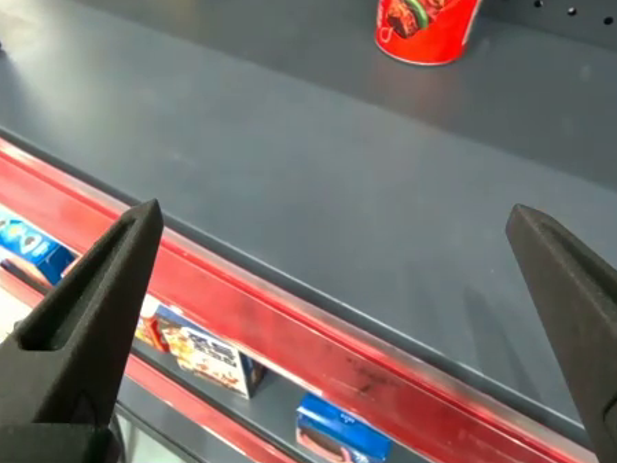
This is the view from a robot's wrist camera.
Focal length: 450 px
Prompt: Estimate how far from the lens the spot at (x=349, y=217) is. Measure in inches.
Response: 9.3 inches

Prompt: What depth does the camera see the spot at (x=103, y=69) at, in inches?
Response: 12.5 inches

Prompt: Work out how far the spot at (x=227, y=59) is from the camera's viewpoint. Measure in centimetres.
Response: 33.1 centimetres

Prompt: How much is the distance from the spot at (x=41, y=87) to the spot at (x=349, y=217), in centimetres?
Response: 23.2 centimetres

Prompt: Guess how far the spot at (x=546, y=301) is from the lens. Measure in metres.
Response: 0.108 metres

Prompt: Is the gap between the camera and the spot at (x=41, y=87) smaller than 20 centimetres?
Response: No

